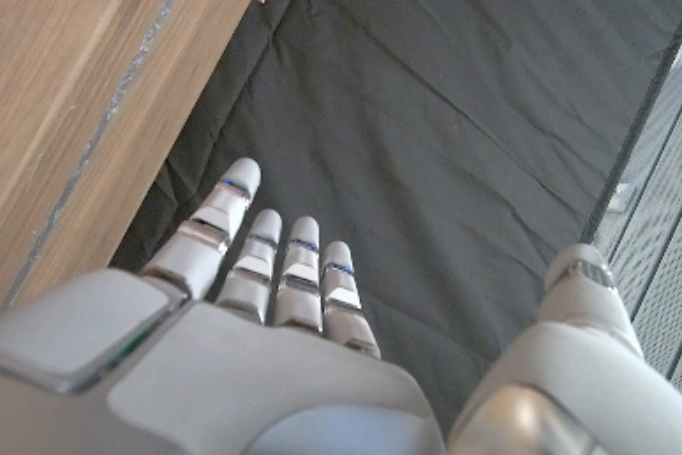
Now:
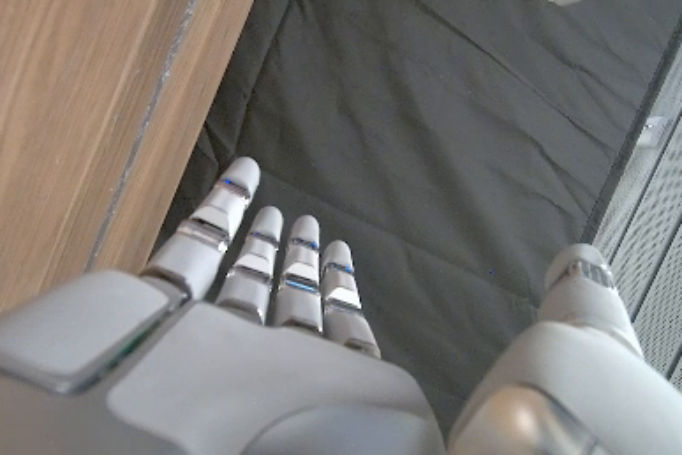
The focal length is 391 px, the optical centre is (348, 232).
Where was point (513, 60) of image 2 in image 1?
[487, 122]
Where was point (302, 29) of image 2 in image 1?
[278, 74]
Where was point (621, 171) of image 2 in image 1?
[590, 237]
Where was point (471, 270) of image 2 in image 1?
[439, 329]
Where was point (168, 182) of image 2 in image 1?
[117, 220]
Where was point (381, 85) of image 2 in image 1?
[355, 135]
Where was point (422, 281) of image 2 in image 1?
[388, 338]
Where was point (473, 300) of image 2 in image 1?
[440, 361]
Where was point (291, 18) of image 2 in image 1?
[267, 62]
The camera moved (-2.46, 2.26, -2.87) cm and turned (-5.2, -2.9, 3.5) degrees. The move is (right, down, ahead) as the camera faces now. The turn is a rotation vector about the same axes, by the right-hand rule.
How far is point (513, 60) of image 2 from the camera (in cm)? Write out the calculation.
Same point in image 1: (487, 122)
Lens distortion: small, but non-square pixels can throw off triangulation
Depth ≈ 80.4 cm
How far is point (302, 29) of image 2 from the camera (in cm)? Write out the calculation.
Same point in image 1: (278, 74)
Lens distortion: small, but non-square pixels can throw off triangulation
Depth ≈ 69.9 cm
